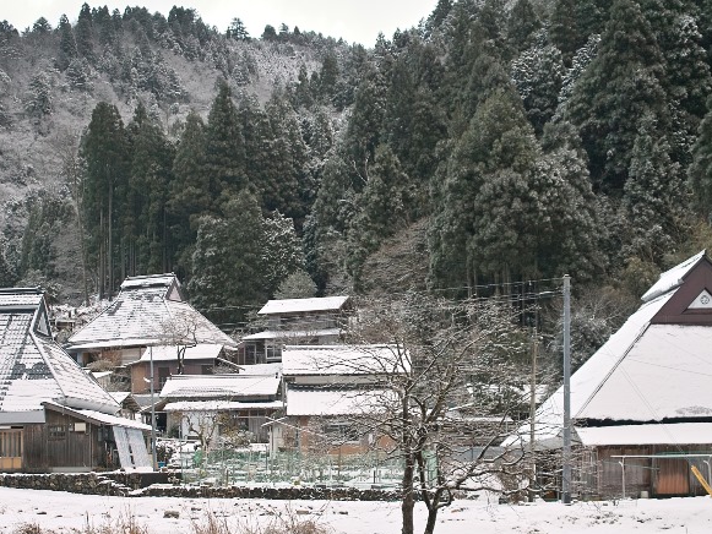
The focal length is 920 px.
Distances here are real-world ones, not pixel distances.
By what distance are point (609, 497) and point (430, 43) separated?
52.3 m

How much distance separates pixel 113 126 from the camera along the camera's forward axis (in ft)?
213

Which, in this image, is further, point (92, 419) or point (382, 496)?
point (92, 419)

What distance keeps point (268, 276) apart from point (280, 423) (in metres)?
19.2

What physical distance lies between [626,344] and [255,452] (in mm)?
12771

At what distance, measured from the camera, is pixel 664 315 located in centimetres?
2773

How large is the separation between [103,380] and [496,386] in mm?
26208

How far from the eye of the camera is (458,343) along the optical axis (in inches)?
631

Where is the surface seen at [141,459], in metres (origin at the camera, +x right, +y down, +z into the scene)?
(-7.85, 7.07, 33.16)

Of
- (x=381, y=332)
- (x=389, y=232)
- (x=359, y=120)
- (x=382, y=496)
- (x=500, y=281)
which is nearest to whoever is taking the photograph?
(x=382, y=496)

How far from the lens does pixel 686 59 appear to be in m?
47.8

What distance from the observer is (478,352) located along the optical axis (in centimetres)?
2466

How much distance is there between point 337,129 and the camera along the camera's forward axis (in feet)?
254

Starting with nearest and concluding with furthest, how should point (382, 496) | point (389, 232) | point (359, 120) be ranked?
point (382, 496) → point (389, 232) → point (359, 120)

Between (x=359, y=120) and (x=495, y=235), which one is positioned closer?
(x=495, y=235)

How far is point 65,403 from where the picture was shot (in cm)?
2835

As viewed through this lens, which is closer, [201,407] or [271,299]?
[201,407]

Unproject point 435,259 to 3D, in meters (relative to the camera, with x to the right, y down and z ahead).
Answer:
(3.60, -0.34, 42.33)

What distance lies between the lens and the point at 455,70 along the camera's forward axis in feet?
187

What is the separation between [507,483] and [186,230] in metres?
49.8

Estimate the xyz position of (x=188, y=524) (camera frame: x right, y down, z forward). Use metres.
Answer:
(-3.02, 4.64, 16.27)

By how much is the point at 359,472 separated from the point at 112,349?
1158 inches

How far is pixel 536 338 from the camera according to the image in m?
28.4
